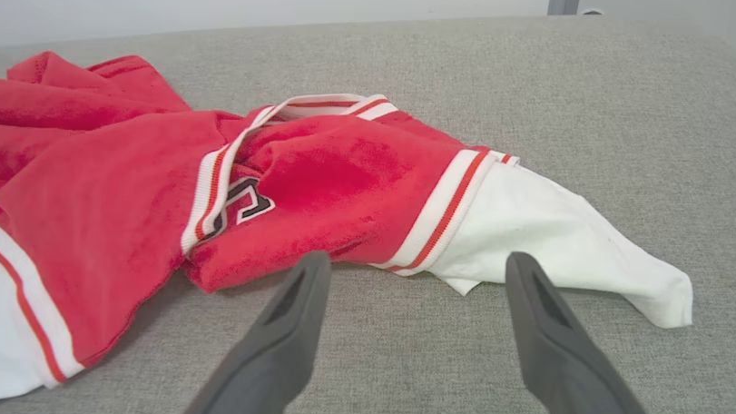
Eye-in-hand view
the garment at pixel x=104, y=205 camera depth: 21.8 cm.
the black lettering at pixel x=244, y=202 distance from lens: 21.7 cm.
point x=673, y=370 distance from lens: 17.6 cm.
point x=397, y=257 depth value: 19.6 cm.
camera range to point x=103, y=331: 20.5 cm.
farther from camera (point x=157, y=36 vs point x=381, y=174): Point x=157, y=36.
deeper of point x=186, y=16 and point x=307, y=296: Point x=186, y=16.
